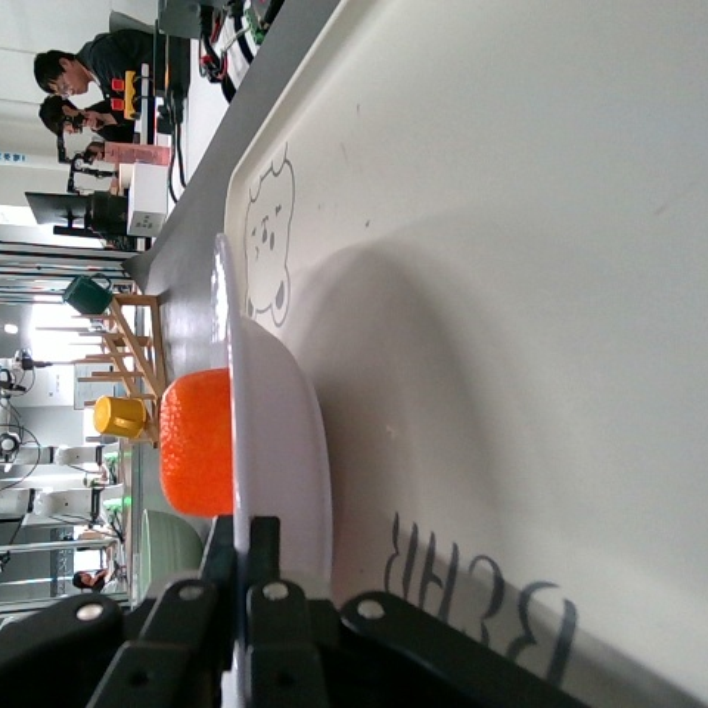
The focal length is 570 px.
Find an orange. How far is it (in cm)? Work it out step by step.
Pixel: (195, 406)
Endpoints: (193, 374), (197, 515)
Apparent size = √((197 - 193)² + (515 - 374)²) = 141 px
Physical size ≈ 5.5 cm
Depth = focal length × physical size / apparent size = 570 × 5.5 / 141 = 22.2 cm
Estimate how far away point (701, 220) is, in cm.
9.1
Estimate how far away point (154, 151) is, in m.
1.07
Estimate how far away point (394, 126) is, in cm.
19.1
